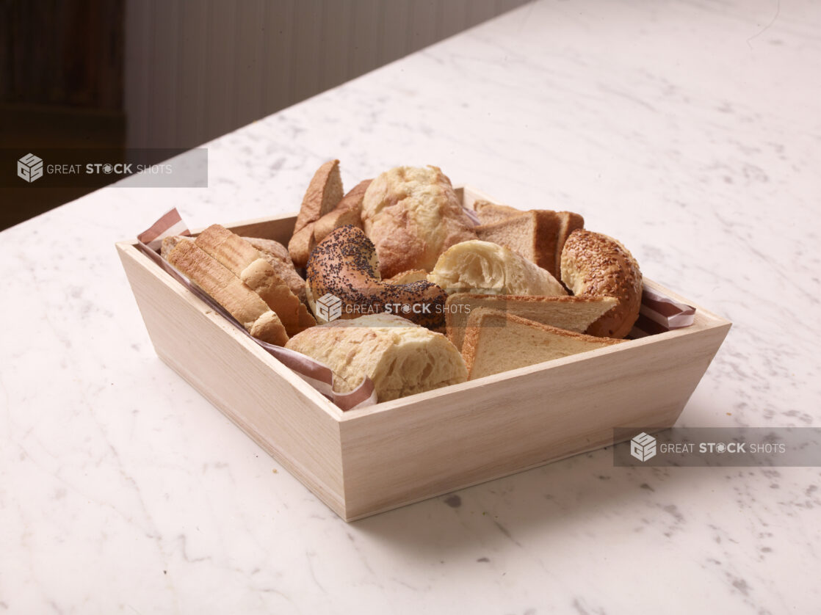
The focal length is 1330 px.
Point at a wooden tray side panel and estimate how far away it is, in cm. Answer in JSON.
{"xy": [519, 422], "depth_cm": 71.6}
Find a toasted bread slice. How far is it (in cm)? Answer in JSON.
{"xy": [526, 309], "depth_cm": 76.3}
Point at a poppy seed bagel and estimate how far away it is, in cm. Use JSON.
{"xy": [364, 282], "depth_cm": 78.1}
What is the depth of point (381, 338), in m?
0.70
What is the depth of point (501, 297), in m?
0.76
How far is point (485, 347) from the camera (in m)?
0.74
